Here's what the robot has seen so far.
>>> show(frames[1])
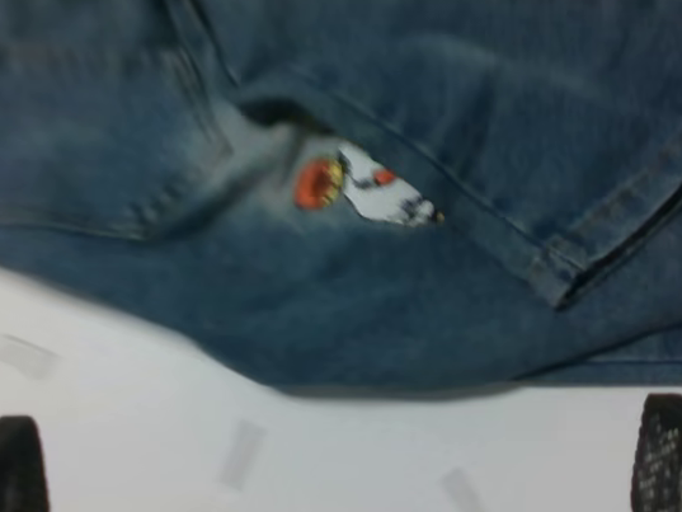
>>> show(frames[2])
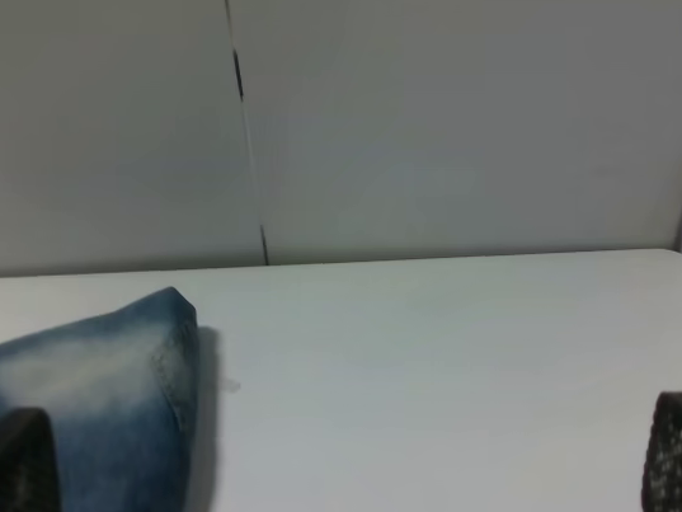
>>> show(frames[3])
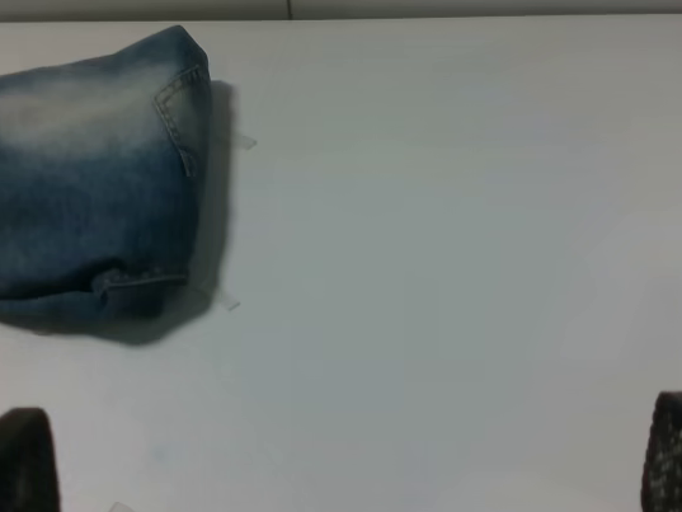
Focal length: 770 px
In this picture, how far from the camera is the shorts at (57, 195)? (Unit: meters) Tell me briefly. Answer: The estimated depth of the shorts at (57, 195) from the camera is 0.476 m.
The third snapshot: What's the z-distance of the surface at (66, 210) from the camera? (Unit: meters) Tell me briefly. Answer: From where the picture was taken, the surface at (66, 210) is about 0.469 m away.
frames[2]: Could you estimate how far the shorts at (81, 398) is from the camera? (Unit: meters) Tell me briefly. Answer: The z-distance from the camera to the shorts at (81, 398) is 0.580 m.
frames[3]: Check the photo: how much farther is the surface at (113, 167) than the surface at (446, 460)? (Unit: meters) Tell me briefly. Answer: The extra depth of the surface at (113, 167) over the surface at (446, 460) is 0.091 m.
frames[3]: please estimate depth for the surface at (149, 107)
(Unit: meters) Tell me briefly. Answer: The z-distance from the camera to the surface at (149, 107) is 0.528 m.
